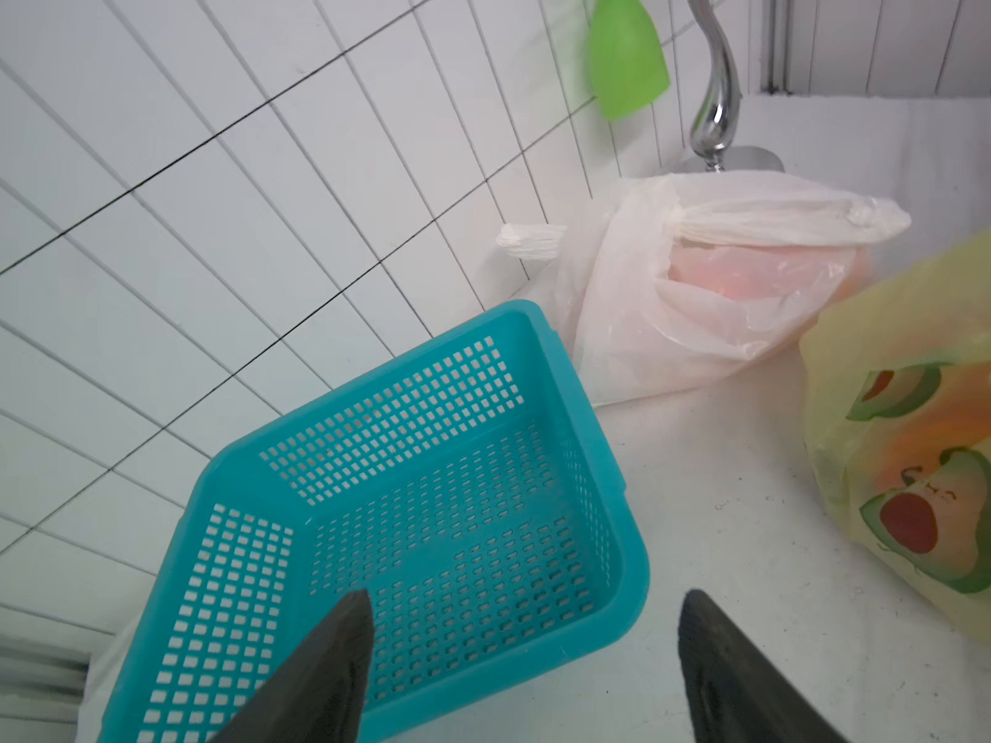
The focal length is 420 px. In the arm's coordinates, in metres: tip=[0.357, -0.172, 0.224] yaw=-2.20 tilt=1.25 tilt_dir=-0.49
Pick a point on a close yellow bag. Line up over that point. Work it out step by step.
Close yellow bag: at (950, 468)
Spot straight below the gripper: (657, 719)
Error right in the picture ~ 0.163 m
Error up in the picture ~ 0.074 m
Picture right, in the arm's axes = (cos(yaw), sin(yaw)) = (cos(-2.20), sin(-2.20)) = (-0.589, -0.808)
Picture up, in the arm's axes = (-sin(yaw), cos(yaw)) = (0.808, -0.589)
Move = error right * picture right + error up * picture up = 0.163 * (-0.589, -0.808) + 0.074 * (0.808, -0.589) = (-0.036, -0.175) m
New position = tip + move = (0.357, -0.172) + (-0.036, -0.175) = (0.321, -0.347) m
Length of the move = sqrt((-0.036)**2 + (-0.175)**2) = 0.179 m
Lined up before the move (within 0.02 m)? 0.179 >= 0.02, so no
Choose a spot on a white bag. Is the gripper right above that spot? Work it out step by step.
White bag: at (694, 272)
Spot straight below the gripper: (657, 719)
Error right in the picture ~ 0.100 m
Error up in the picture ~ 0.256 m
Picture right, in the arm's axes = (cos(yaw), sin(yaw)) = (cos(-2.20), sin(-2.20)) = (-0.589, -0.808)
Picture up, in the arm's axes = (-sin(yaw), cos(yaw)) = (0.808, -0.589)
Move = error right * picture right + error up * picture up = 0.100 * (-0.589, -0.808) + 0.256 * (0.808, -0.589) = (0.148, -0.232) m
New position = tip + move = (0.357, -0.172) + (0.148, -0.232) = (0.505, -0.404) m
Length of the move = sqrt(0.148**2 + (-0.232)**2) = 0.275 m
Lined up (within 0.02 m)? 0.275 >= 0.02, so no
